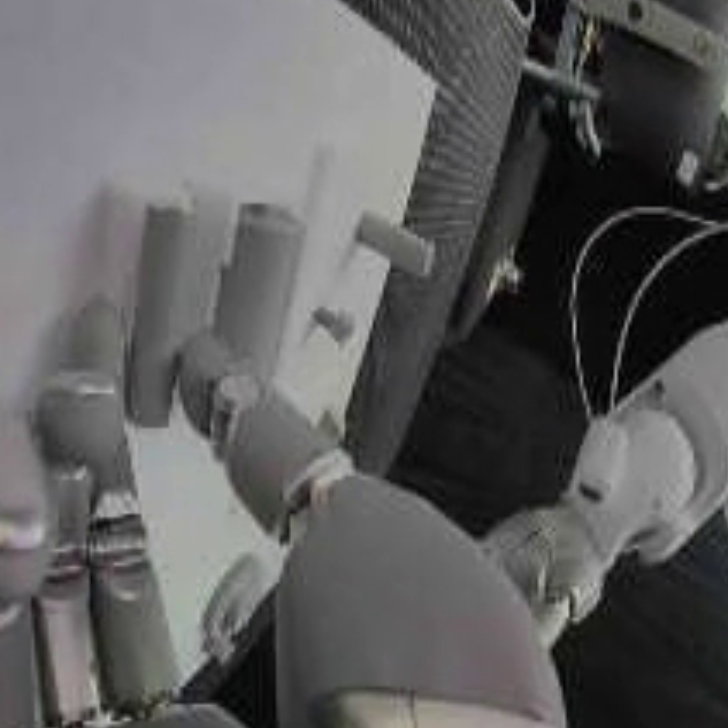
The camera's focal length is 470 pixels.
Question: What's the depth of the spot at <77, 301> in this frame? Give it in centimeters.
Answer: 10.8

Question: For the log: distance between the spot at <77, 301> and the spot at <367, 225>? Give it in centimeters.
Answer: 17.3

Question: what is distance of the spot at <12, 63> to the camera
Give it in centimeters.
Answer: 7.1

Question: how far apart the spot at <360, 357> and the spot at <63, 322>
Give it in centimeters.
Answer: 29.3

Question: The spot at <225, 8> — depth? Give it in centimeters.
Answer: 12.4

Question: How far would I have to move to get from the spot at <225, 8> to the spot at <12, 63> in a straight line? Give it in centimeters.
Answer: 7.1

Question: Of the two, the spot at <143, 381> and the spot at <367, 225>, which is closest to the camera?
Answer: spot at <143, 381>

